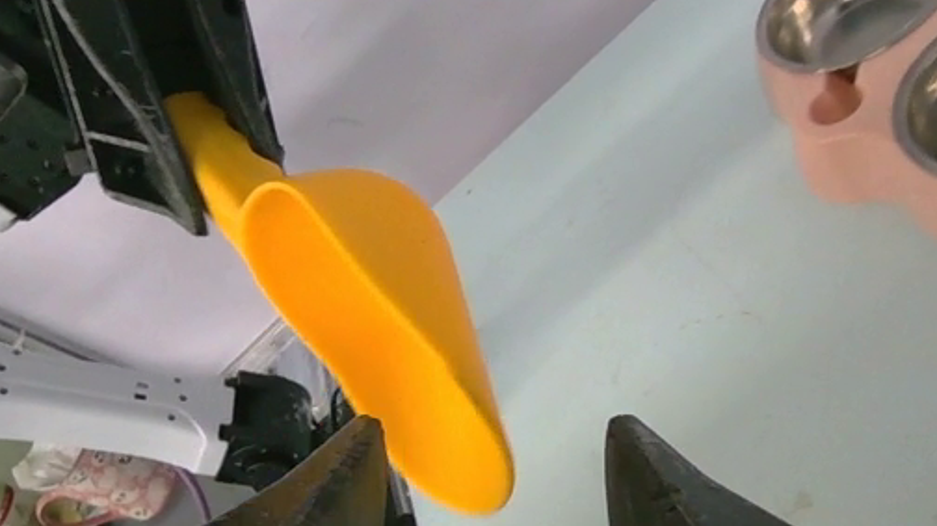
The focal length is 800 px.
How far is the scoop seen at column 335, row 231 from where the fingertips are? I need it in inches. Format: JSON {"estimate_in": 2.5}
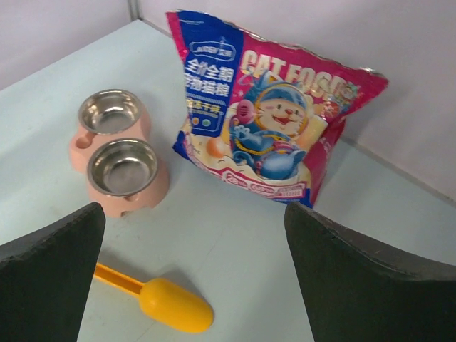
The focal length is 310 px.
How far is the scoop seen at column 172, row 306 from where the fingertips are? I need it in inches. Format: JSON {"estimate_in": 14.1}
